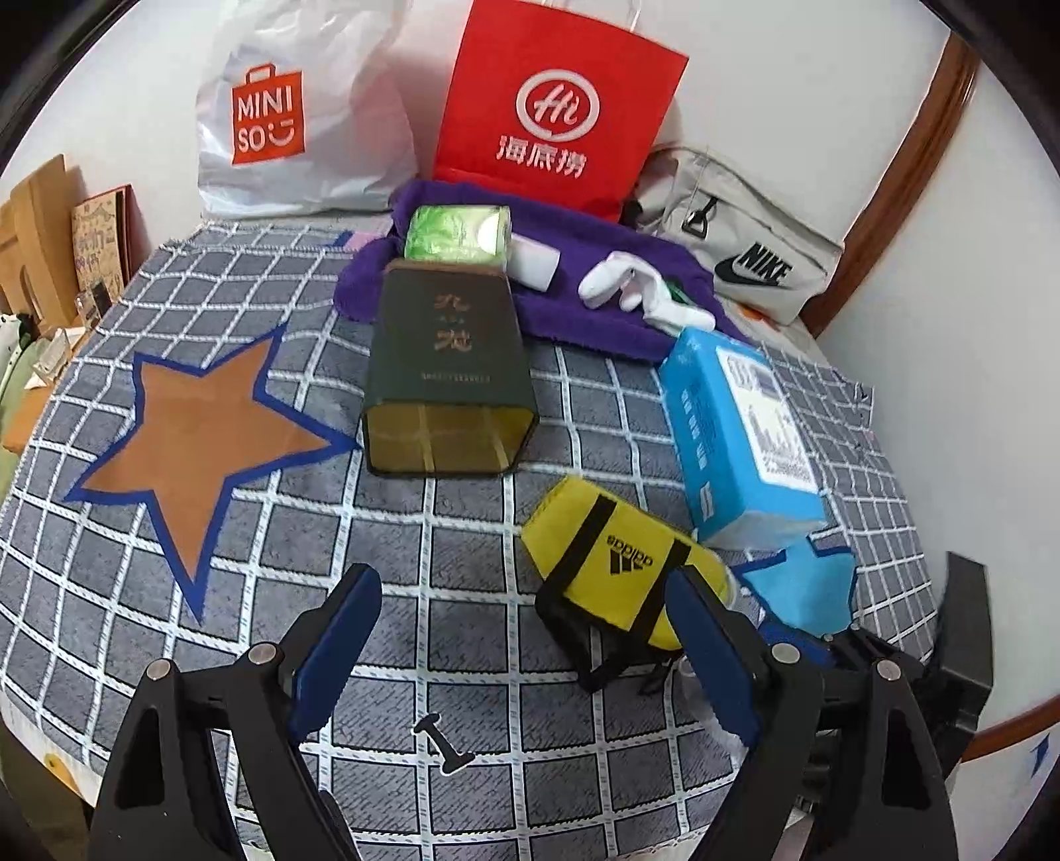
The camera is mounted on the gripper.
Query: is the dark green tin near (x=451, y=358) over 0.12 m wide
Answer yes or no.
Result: no
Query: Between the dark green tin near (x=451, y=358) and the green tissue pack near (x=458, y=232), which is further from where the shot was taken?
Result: the green tissue pack
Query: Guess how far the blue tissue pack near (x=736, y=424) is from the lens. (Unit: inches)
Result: approx. 9.0 in
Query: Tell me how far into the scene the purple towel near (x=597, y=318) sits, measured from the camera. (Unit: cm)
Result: approx. 28.2 cm
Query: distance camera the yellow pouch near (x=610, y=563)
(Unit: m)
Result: approx. 0.195 m
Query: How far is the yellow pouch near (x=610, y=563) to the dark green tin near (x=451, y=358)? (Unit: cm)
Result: approx. 12.5 cm
